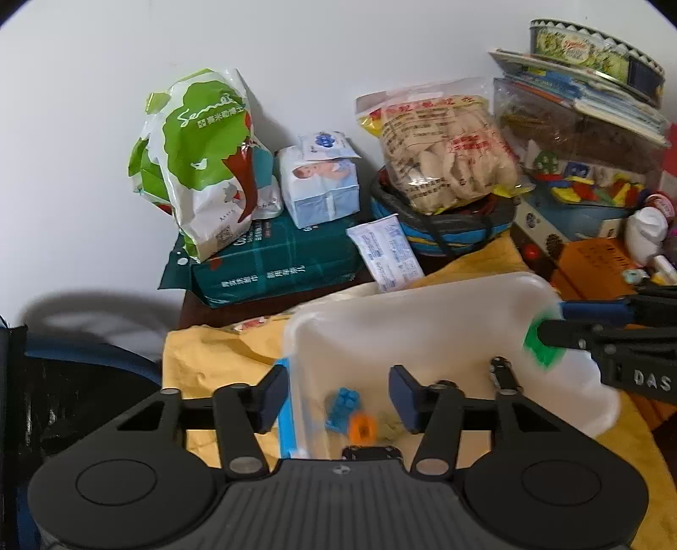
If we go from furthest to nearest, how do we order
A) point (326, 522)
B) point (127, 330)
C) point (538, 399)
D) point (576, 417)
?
point (127, 330) > point (538, 399) > point (576, 417) > point (326, 522)

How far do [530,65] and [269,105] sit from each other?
1.558 feet

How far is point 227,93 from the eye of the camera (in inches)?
15.40

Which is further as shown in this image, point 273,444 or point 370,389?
point 370,389

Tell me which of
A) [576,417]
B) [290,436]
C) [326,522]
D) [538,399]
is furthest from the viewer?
[538,399]

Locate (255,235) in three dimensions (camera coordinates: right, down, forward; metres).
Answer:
(-0.129, -0.102, 0.476)

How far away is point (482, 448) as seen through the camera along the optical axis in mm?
291

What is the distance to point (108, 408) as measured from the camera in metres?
0.572

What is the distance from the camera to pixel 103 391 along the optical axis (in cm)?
60.0

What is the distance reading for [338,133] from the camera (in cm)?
48.9

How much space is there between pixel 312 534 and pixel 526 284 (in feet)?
1.071

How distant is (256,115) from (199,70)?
14.0cm

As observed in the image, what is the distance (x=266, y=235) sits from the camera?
46.9cm

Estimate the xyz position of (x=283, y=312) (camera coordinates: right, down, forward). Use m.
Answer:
(-0.079, 0.018, 0.456)

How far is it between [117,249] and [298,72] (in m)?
0.544

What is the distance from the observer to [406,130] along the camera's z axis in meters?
0.455

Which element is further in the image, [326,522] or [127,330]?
[127,330]

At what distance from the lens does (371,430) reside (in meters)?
0.318

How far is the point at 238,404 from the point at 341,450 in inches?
10.23

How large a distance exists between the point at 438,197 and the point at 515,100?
285mm

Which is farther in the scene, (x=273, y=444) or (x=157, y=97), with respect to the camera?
(x=157, y=97)

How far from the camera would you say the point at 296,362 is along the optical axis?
247mm

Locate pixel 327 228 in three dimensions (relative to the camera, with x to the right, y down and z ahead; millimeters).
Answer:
(-15, -108, 472)
